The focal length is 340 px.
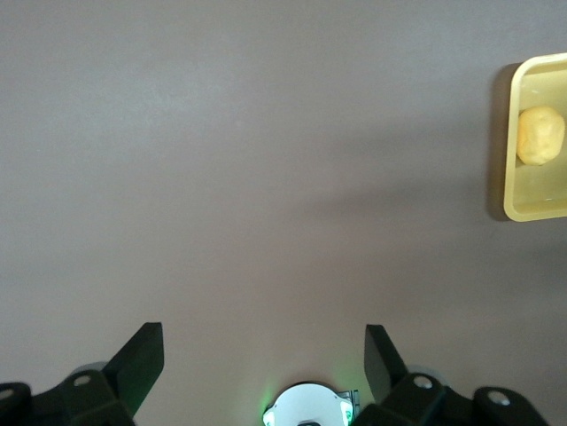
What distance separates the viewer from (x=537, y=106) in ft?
1.820

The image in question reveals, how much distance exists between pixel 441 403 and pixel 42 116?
66.0 centimetres

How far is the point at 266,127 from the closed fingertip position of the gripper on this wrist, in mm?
442

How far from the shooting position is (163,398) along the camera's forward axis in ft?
2.292

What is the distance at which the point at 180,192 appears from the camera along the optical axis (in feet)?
1.907

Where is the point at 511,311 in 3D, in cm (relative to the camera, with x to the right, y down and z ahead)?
(43.1, 18.0, 65.1)

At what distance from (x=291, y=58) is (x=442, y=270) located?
45.3 cm

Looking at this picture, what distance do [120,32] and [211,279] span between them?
16.64 inches

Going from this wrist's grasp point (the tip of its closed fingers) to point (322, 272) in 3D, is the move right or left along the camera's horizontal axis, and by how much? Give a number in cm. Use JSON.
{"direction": "right", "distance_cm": 7.7}

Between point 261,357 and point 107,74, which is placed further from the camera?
point 261,357

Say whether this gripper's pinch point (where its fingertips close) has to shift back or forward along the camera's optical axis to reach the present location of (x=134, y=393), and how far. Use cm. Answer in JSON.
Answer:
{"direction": "back", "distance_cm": 4.0}

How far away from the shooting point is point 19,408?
9.6 cm

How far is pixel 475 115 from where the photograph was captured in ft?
1.821

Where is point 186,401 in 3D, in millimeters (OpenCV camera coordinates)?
(-205, 380, 701)

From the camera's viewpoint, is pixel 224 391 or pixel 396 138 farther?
pixel 224 391

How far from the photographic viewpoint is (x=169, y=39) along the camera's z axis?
1.693 feet

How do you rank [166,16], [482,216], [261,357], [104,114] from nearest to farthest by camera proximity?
[166,16], [104,114], [482,216], [261,357]

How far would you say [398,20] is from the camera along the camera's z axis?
0.514 m

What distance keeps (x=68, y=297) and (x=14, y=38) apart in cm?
43.5

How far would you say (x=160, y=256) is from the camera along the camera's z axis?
61.3cm

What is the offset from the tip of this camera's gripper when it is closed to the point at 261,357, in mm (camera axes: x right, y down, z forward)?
(-38, 214, 509)

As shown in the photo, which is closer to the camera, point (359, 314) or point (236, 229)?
point (236, 229)

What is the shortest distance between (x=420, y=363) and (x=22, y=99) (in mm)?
847

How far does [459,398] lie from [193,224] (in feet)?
1.767

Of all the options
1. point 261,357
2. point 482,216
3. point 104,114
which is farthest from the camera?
point 261,357

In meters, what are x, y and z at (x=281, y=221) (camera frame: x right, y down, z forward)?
(-0.009, 0.008, 0.598)

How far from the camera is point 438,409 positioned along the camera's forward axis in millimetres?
95
